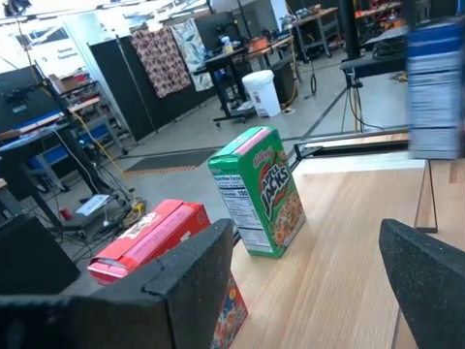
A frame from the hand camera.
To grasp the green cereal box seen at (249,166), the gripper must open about 8.0 cm.
